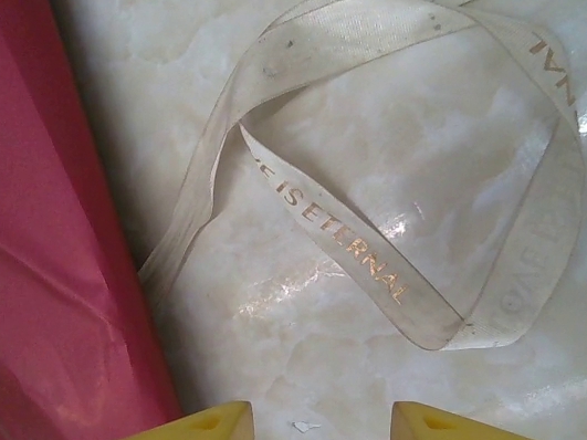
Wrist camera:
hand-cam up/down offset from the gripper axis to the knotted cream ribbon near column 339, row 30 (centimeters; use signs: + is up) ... 8.0
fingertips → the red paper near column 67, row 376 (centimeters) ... 19.7
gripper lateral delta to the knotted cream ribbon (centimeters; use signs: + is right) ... 0.8
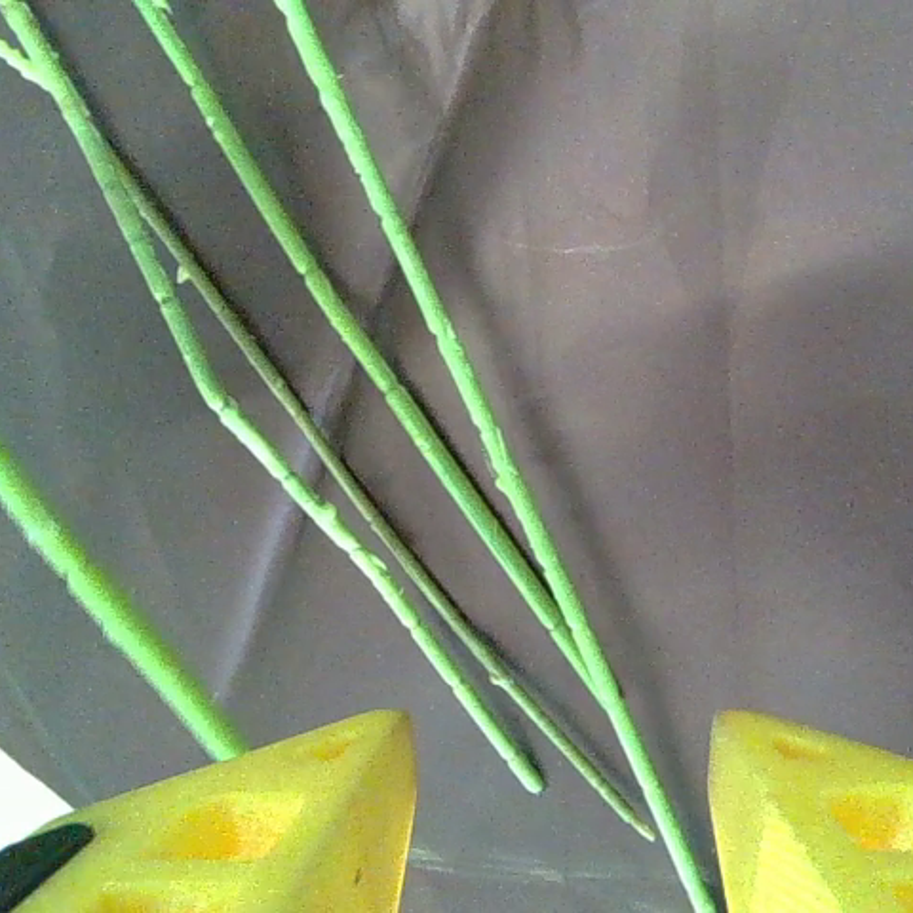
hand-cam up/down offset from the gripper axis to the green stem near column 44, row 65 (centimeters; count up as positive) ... 8.3
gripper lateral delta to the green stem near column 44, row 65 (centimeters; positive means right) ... -14.0
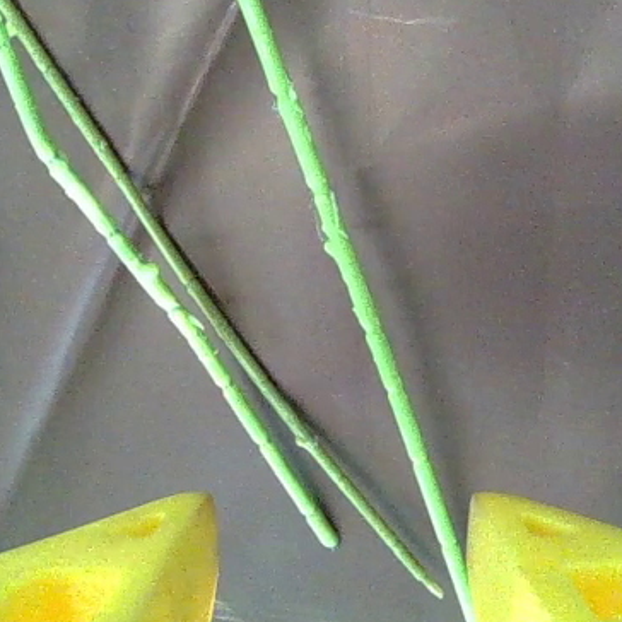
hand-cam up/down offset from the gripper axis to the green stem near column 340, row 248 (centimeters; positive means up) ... 0.4
